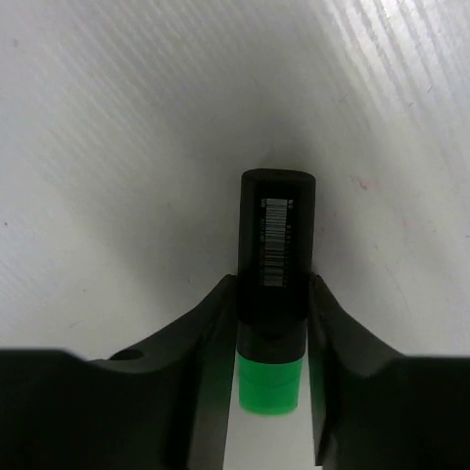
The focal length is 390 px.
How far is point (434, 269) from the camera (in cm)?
14.6
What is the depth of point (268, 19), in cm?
10.6
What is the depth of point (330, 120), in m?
0.119
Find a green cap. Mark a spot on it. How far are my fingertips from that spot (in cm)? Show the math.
Where the fingertips would meet: pixel (274, 283), depth: about 14.9 cm
Green cap: pixel (267, 386), depth: about 14.4 cm
Forward = object depth - fingertip depth = 14.4 - 14.9 = -0.5 cm
Right of the fingertips: about -0.2 cm
Down from the fingertips: about 3.8 cm
Distance = sqrt(forward^2 + right^2 + down^2) = sqrt((-0.5)^2 + (-0.2)^2 + 3.8^2) = 3.8 cm
